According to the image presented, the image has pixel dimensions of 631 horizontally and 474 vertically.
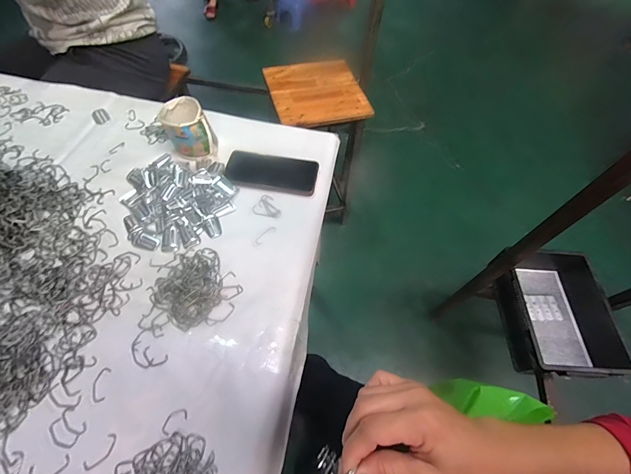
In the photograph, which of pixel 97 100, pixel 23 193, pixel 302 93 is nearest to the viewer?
pixel 23 193

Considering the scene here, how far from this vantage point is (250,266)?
1.573 feet

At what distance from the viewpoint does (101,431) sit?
0.359m

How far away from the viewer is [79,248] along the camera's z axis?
482 millimetres

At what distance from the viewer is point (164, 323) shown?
42.8cm

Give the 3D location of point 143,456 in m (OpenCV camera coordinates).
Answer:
(-0.194, 0.247, 0.348)

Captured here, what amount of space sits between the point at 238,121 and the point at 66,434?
570 mm

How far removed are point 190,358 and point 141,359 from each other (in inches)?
2.45

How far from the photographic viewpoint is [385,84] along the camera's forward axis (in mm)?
2206

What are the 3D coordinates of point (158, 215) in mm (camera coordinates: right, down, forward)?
(-262, -36, 513)

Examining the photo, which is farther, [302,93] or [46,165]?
[302,93]

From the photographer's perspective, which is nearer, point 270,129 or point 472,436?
point 472,436

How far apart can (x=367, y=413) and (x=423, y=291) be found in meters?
1.135

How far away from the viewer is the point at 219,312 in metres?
0.439

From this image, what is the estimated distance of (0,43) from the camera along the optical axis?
788mm

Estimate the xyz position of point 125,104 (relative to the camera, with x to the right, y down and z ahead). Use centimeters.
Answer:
(-40.7, -28.4, 66.3)

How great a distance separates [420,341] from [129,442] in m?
1.045

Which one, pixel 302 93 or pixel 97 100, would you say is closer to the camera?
pixel 97 100

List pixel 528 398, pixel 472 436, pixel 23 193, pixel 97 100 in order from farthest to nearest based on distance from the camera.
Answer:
pixel 97 100 → pixel 23 193 → pixel 528 398 → pixel 472 436

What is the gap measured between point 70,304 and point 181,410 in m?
0.225

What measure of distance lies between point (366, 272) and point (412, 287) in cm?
20.1

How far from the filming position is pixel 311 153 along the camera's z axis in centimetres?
60.9

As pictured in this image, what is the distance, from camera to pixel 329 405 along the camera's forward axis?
29.38 inches
